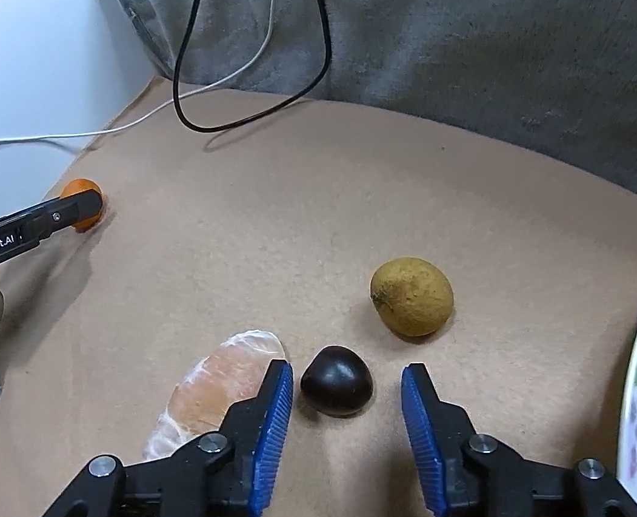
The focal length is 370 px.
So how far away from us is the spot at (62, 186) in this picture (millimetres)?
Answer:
297mm
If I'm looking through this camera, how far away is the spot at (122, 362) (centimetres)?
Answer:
16.2cm
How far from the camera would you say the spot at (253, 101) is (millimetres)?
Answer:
273mm
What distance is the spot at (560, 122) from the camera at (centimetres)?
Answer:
14.9cm
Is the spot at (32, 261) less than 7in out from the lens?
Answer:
no
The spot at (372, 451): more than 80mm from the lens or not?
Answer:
yes
